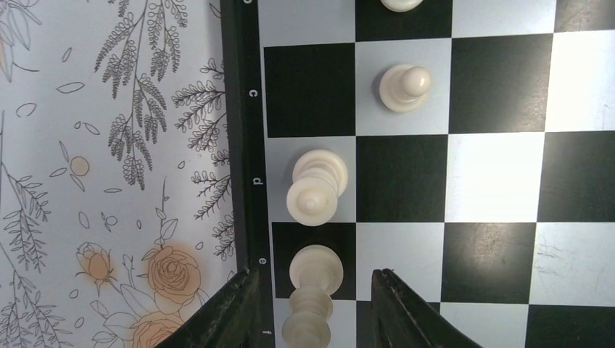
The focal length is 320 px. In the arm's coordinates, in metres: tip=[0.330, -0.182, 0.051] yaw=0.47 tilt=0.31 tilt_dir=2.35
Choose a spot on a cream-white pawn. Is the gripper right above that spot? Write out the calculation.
Cream-white pawn: pixel (406, 79)
Going straight down, the gripper lands at: (314, 286)
Error right in the image ≈ 0.026 m
Error up in the image ≈ 0.061 m
Image right, in the arm's axes = (cos(yaw), sin(yaw)) = (cos(0.47), sin(0.47)) = (0.892, 0.453)
Image up, in the arm's axes = (-sin(yaw), cos(yaw)) = (-0.453, 0.892)
Move = error right × image right + error up × image up = 0.026 × (0.892, 0.453) + 0.061 × (-0.453, 0.892) = (-0.004, 0.066) m
Target = tip + move = (0.330, -0.182) + (-0.004, 0.066) = (0.326, -0.116) m
Distance to move = √((-0.004)² + 0.066²) = 0.066 m
Lined up (within 0.02 m)? 0.066 ≥ 0.02, so no
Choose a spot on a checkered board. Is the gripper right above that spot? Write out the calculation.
Checkered board: pixel (477, 206)
Going straight down, the gripper lands at: (314, 286)
Error right in the image ≈ 0.056 m
Error up in the image ≈ 0.018 m
Image right, in the arm's axes = (cos(yaw), sin(yaw)) = (cos(0.47), sin(0.47)) = (0.892, 0.453)
Image up, in the arm's axes = (-sin(yaw), cos(yaw)) = (-0.453, 0.892)
Move = error right × image right + error up × image up = 0.056 × (0.892, 0.453) + 0.018 × (-0.453, 0.892) = (0.042, 0.041) m
Target = tip + move = (0.330, -0.182) + (0.042, 0.041) = (0.372, -0.141) m
Distance to move = √(0.042² + 0.041²) = 0.059 m
Lined up (within 0.02 m)? 0.059 ≥ 0.02, so no
